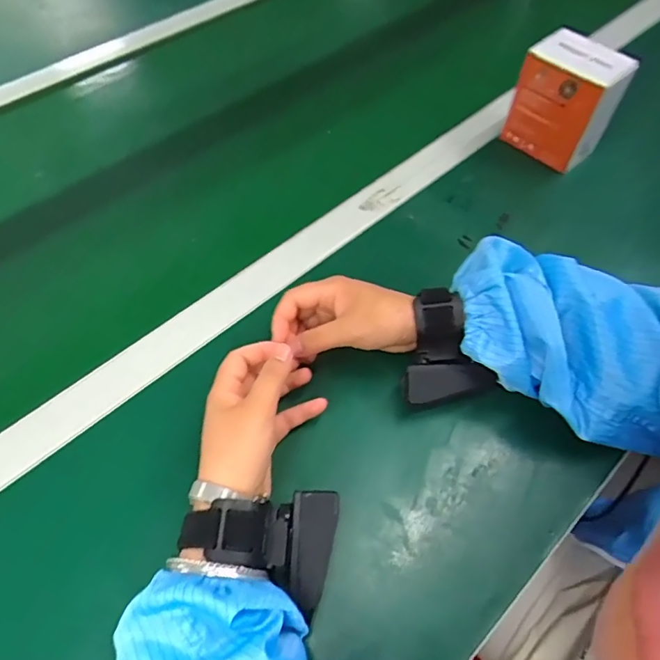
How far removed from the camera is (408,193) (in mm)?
534

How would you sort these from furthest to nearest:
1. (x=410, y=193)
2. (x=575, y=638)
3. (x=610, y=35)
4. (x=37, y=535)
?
(x=610, y=35)
(x=410, y=193)
(x=575, y=638)
(x=37, y=535)

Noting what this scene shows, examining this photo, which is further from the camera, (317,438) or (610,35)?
(610,35)

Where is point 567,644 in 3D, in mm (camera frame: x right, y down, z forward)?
(191, 254, 411)

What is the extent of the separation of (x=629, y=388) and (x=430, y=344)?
0.446 feet

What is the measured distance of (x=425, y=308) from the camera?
0.38 meters

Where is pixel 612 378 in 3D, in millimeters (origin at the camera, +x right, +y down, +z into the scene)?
(190, 33, 343)

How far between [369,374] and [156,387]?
0.17 meters

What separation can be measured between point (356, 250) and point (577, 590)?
365 mm

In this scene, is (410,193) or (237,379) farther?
(410,193)

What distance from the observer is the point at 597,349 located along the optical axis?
1.144ft

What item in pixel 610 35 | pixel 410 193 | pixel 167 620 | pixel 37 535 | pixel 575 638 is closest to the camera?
pixel 167 620

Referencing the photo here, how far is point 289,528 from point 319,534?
1.9cm

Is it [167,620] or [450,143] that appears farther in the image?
[450,143]

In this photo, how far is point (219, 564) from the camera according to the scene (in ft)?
0.95

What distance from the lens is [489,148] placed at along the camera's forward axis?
57.1cm

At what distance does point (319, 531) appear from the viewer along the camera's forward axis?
31.9 cm

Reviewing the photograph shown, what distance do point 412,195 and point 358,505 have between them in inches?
12.55

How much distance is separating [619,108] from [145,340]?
49.4cm

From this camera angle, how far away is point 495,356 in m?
0.36

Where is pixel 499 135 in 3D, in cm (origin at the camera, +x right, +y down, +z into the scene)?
(19.4, -22.3, 58.3)

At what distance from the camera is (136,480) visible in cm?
38.0

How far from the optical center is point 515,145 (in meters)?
0.56
